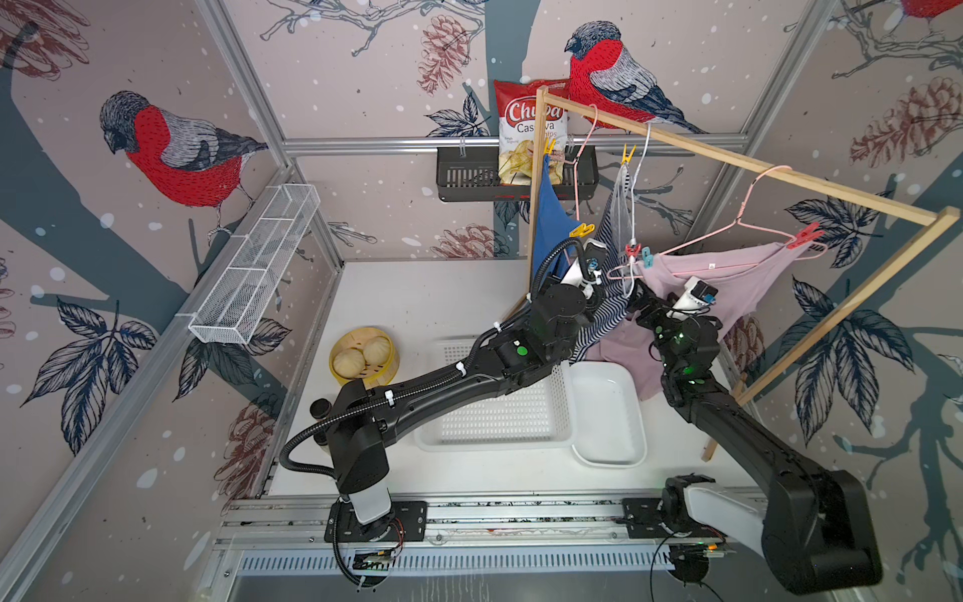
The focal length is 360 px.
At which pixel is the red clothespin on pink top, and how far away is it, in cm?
(809, 233), 63.9 cm
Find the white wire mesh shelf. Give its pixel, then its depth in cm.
(228, 313), 70.8 cm
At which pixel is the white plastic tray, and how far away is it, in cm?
(605, 425), 87.9 cm
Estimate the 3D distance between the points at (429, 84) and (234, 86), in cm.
42.5
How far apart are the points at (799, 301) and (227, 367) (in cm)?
126.0
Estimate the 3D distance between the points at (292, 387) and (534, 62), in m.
1.037
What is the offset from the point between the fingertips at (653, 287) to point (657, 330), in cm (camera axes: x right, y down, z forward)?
-3.1, 8.7, -9.0
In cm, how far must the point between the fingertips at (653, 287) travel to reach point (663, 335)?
14.2
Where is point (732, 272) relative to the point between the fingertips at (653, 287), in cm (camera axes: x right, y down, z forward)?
10.6, -2.7, -10.5
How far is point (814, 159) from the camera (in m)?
0.766
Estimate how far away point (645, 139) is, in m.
0.601
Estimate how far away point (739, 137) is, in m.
0.941
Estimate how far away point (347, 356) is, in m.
0.926
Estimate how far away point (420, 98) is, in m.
0.893
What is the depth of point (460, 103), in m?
0.911
